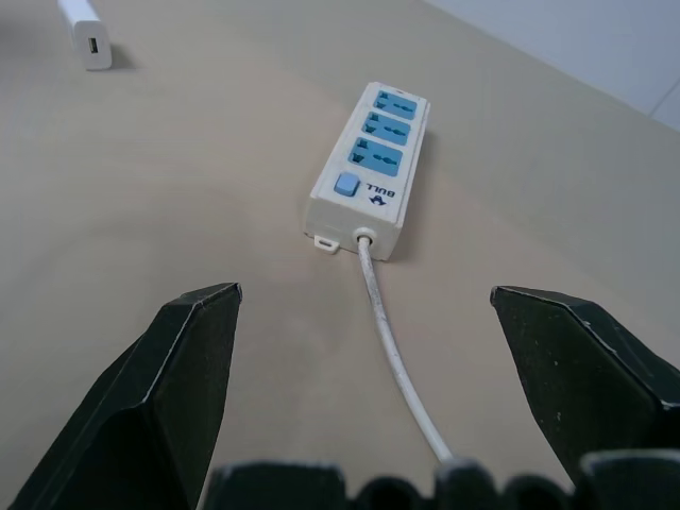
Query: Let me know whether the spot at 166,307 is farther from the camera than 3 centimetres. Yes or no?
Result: yes
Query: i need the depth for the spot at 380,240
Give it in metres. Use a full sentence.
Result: The camera sees the spot at 380,240 at a depth of 0.254 metres.
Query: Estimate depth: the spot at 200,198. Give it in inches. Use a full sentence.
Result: In camera coordinates, the spot at 200,198 has a depth of 10.7 inches.
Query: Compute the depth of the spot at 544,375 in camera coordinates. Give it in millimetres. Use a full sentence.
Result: In this image, the depth of the spot at 544,375 is roughly 81 millimetres.
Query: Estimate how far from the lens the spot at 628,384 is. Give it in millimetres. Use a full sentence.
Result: From where the picture was taken, the spot at 628,384 is about 61 millimetres away.
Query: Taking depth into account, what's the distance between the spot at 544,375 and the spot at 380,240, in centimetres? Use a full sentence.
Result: The actual distance between the spot at 544,375 and the spot at 380,240 is close to 17.7 centimetres.
